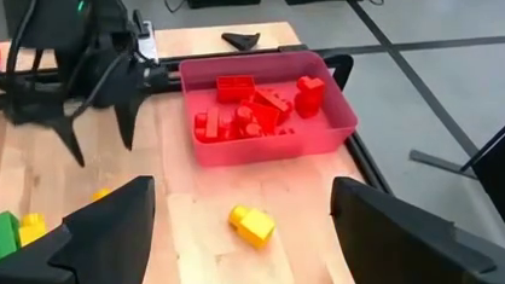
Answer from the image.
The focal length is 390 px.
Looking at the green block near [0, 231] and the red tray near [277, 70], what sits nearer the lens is the green block.
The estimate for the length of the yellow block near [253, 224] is 5.9 cm.
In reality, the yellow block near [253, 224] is 4.1 cm wide.
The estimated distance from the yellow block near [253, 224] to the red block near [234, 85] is 26.0 cm.
